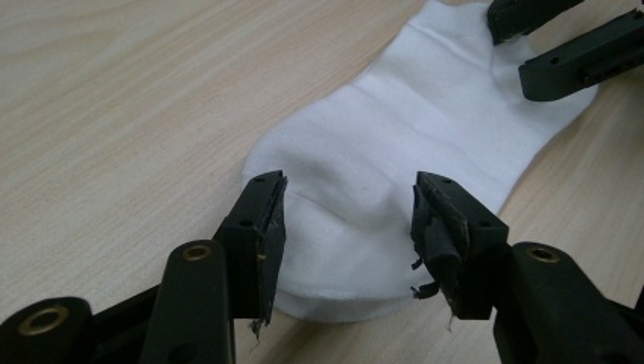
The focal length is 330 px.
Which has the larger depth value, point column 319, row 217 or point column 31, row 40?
point column 31, row 40

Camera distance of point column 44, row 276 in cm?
10.5

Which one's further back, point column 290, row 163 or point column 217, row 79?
point column 217, row 79

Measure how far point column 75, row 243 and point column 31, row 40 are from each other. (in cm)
10.1

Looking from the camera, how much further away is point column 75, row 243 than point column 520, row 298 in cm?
5.1

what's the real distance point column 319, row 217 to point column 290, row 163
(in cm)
2.0

